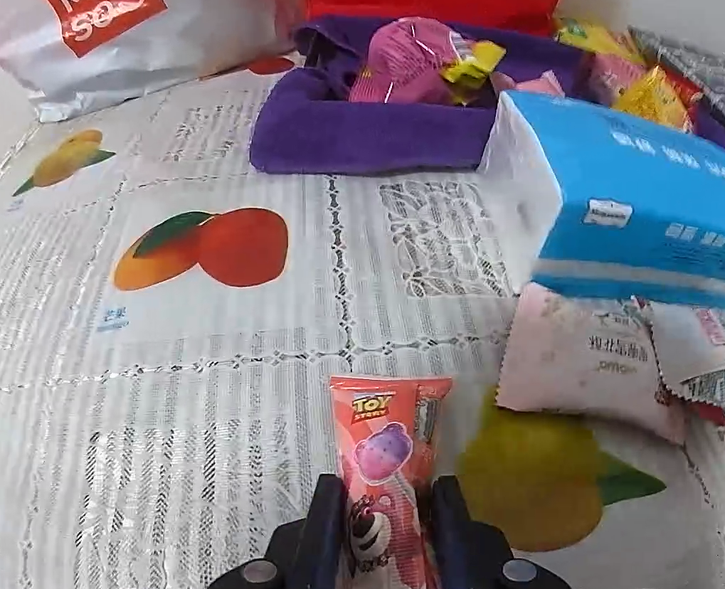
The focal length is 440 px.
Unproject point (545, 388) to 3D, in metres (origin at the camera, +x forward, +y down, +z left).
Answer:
(0.134, 0.030, -0.061)

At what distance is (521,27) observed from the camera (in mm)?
339

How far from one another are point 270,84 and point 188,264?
201 millimetres

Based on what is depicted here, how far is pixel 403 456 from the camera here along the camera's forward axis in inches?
4.22

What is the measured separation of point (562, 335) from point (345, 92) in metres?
0.196

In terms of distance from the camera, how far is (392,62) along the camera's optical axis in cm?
22.3

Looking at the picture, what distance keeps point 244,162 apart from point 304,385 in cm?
14.8

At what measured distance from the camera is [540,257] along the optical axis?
0.153 meters

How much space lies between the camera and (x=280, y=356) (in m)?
0.153

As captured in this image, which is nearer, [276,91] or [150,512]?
[150,512]

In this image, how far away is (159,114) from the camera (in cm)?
28.6

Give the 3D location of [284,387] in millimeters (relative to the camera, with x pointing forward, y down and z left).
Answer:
(145, 31, 27)

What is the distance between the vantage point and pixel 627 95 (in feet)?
0.865

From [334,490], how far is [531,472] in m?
0.065

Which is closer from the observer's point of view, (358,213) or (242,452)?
(242,452)

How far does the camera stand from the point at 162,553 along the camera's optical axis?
0.105 m

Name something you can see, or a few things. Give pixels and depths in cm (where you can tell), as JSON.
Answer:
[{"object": "purple cloth basket", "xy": [371, 132], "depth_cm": 20.8}, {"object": "white plastic bag", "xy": [107, 3]}, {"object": "blue tissue pack", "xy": [655, 217], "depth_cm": 13.2}, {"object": "fruit-print tablecloth", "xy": [178, 396], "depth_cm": 14.2}]

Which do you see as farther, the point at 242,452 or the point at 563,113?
the point at 563,113
